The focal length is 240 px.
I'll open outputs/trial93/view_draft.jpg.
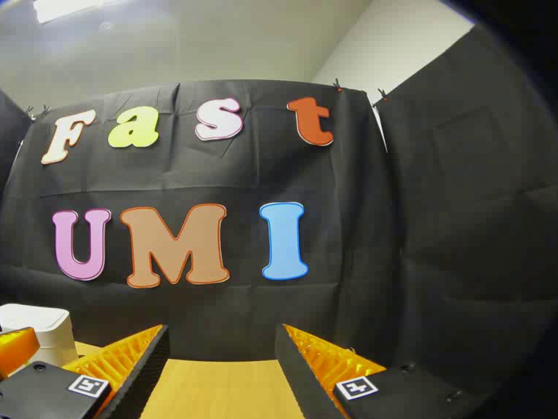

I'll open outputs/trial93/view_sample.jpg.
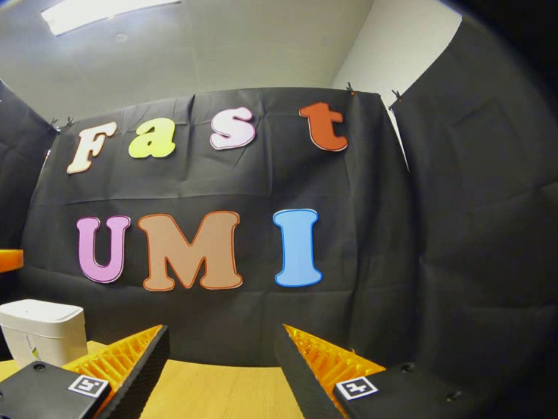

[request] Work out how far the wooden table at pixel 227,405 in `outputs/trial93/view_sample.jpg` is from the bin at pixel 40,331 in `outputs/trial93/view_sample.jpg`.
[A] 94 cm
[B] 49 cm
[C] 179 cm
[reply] [B]
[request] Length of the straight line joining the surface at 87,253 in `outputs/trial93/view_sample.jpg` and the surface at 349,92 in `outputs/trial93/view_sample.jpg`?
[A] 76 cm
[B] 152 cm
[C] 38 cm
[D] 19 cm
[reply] [B]
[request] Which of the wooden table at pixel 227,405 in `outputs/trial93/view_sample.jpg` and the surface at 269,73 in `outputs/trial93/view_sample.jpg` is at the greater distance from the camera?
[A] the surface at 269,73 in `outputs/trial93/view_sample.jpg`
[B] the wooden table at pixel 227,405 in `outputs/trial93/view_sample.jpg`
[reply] [A]
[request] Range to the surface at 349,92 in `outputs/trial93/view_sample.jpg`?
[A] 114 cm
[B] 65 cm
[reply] [A]
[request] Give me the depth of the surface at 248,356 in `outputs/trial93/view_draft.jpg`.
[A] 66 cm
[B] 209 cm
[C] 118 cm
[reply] [A]
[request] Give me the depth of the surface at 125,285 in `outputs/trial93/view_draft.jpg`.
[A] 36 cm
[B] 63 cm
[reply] [B]
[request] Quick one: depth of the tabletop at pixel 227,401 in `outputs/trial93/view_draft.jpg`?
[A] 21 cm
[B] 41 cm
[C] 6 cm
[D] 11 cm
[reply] [B]
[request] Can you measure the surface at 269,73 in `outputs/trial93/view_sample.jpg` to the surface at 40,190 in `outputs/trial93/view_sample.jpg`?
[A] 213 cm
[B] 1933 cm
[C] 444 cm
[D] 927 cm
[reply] [A]
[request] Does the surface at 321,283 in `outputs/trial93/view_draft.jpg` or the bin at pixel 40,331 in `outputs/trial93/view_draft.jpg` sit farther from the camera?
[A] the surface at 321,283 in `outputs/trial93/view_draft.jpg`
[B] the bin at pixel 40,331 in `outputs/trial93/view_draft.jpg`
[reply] [A]
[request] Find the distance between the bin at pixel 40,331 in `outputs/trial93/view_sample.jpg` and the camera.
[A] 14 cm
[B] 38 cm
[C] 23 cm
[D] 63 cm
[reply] [C]
